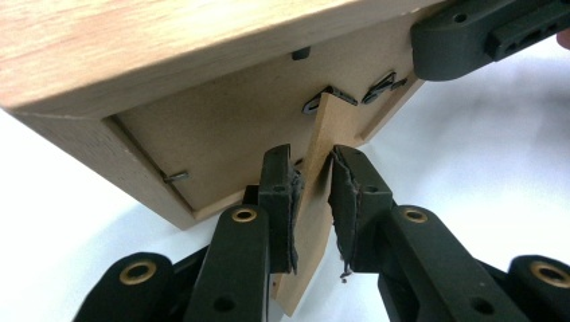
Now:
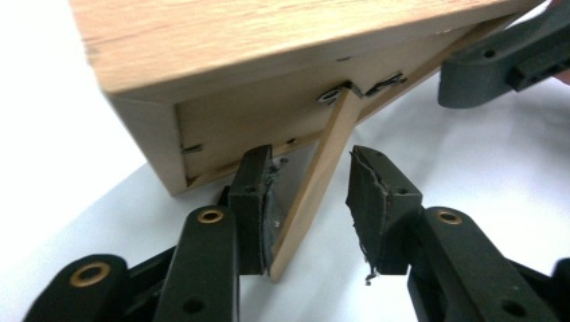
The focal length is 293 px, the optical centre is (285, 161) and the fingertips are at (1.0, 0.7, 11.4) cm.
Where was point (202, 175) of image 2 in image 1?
[207, 204]
